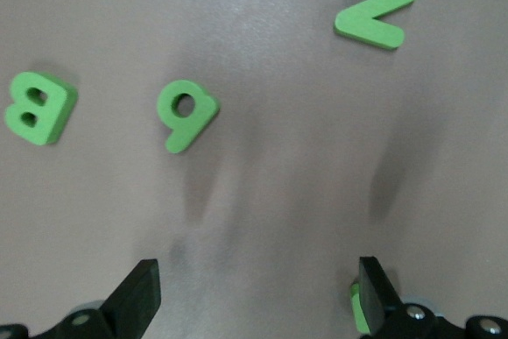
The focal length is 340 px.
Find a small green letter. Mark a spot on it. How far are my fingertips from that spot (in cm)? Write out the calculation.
Where the fingertips would meet: pixel (259, 263), depth: about 16.4 cm
Small green letter: pixel (39, 111), depth: about 15.4 cm
Ahead = object depth - fingertip depth = 15.4 - 16.4 = -1.0 cm
Right of the fingertips: about -10.1 cm
Down from the fingertips: about -7.3 cm
Straight-line distance = sqrt(ahead^2 + right^2 + down^2) = sqrt((-1.0)^2 + (-10.1)^2 + (-7.3)^2) = 12.5 cm
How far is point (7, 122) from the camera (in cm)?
15.6
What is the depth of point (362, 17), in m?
0.15
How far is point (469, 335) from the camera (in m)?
0.10
